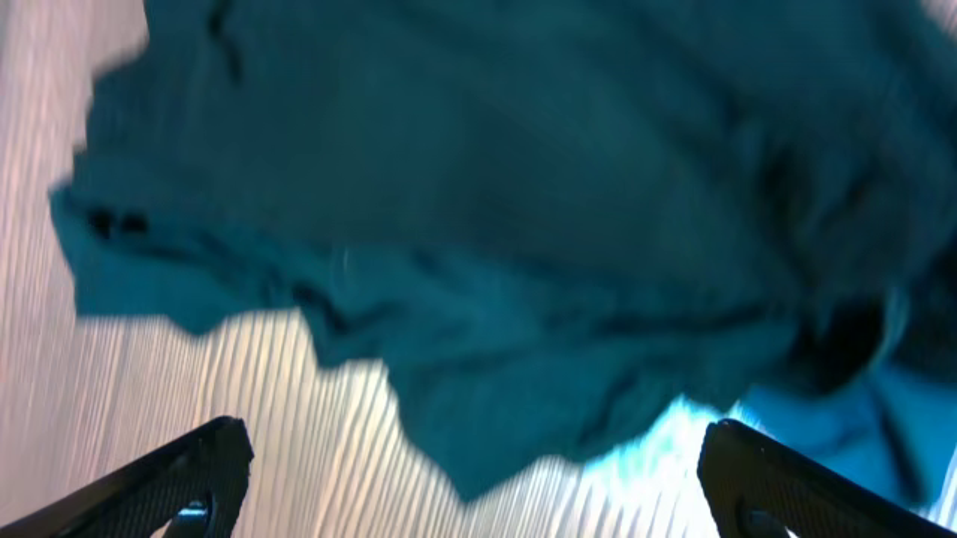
1. How far apart are the fingertips and the fabric at (562, 195)? Answer in a sentence.
The gap from the gripper tips to the fabric at (562, 195) is around 0.229 m.
